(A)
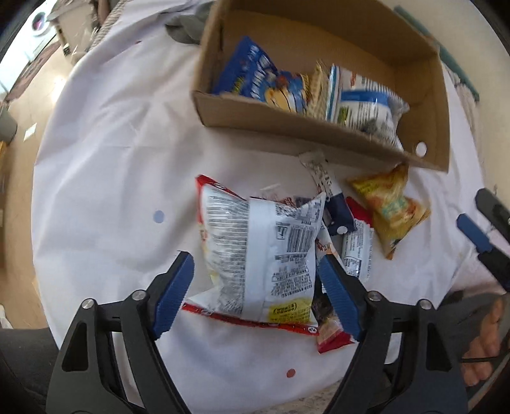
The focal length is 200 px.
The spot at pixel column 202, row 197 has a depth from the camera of 12.2 centimetres.
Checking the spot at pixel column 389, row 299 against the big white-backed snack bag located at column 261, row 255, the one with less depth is the big white-backed snack bag located at column 261, row 255.
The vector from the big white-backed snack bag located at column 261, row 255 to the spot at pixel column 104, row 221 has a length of 13.6 centimetres.
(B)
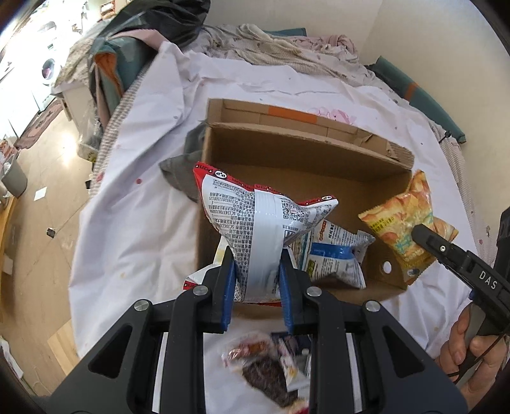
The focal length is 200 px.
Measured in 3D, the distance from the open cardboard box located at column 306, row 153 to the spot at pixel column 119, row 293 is 31.3 centimetres.
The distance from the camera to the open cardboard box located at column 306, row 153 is 22.5 centimetres.
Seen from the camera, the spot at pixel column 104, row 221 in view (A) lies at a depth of 13.1 centimetres.
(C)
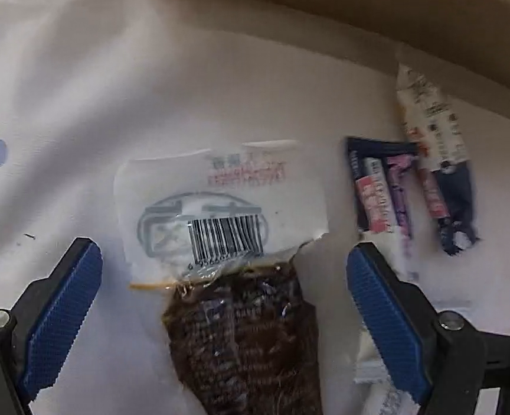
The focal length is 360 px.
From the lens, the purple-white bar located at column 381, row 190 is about 12.8 centimetres away.
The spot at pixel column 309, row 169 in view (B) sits 27.9 centimetres from the camera.
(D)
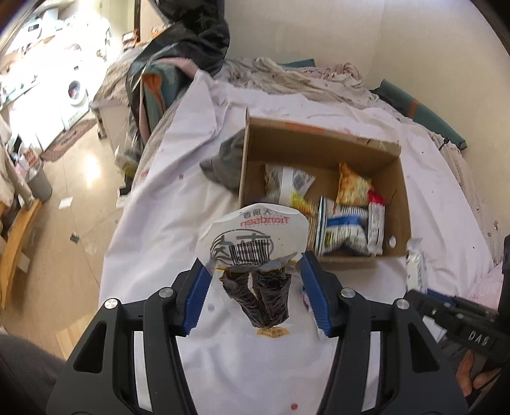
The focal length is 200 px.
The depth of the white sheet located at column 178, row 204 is 34.6 centimetres.
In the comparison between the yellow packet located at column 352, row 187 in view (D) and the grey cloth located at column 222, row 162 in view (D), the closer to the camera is the yellow packet.
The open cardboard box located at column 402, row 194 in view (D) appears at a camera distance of 27.2 centimetres.
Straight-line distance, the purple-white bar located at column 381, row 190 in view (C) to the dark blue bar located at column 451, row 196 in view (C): 3.2 centimetres.
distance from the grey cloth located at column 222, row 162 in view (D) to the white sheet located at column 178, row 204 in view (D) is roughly 12.1 centimetres
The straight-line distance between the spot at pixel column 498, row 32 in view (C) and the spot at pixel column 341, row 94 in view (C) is 6.6 centimetres.
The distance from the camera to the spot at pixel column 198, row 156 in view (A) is 16.6 centimetres.
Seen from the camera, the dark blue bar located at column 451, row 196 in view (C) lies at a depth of 12.9 centimetres.
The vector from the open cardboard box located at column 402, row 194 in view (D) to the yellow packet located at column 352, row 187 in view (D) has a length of 9.8 centimetres.
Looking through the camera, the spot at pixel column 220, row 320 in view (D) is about 23.1 centimetres away.
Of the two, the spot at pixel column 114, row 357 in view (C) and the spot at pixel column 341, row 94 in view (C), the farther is the spot at pixel column 341, row 94 in view (C).
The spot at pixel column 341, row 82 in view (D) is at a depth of 89.1 centimetres.
